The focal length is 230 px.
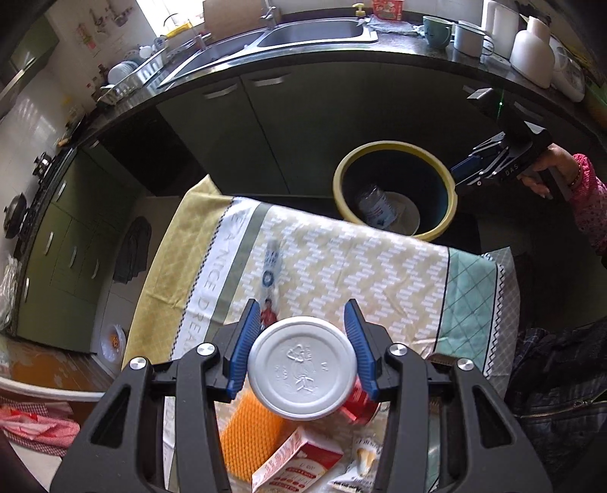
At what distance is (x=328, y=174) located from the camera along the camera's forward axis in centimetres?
91.6

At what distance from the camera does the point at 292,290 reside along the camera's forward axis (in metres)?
0.30

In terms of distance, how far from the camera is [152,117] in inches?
27.77

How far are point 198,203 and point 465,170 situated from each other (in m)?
0.45

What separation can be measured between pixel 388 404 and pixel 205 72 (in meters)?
0.91

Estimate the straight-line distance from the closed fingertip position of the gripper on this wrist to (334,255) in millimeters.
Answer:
180

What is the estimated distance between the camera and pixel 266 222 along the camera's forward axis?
0.34m

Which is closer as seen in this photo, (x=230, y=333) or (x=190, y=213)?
(x=230, y=333)

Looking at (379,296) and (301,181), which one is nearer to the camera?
(379,296)

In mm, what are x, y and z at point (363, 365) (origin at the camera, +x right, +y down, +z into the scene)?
(24, 45, 81)

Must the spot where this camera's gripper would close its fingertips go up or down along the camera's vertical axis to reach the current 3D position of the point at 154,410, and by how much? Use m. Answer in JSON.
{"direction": "down", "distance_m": 0.020}

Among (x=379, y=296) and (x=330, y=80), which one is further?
(x=330, y=80)

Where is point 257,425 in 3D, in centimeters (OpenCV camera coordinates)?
(-5.1, 20.6, 21.2)

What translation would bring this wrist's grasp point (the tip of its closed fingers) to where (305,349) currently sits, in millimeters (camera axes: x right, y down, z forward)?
(2, 8, -37)

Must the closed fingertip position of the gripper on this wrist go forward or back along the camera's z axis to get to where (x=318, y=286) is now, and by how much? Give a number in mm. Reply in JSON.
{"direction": "forward", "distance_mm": 161}

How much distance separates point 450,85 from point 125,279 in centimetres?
195.1

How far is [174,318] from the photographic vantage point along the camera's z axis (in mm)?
311

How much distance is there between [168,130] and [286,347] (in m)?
1.04

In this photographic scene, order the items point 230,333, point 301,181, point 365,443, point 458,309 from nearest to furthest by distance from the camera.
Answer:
point 230,333 → point 365,443 → point 458,309 → point 301,181

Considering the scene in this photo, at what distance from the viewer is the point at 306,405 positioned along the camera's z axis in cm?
8.3

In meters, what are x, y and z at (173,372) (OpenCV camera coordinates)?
(-0.046, 0.044, 0.065)

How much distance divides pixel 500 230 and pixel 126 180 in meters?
2.30

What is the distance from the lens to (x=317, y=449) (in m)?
0.17

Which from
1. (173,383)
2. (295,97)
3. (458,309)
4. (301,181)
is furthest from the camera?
(301,181)

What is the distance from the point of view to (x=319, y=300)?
28.4cm

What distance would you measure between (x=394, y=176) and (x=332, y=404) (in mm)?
500

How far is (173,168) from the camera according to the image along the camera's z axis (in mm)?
1050
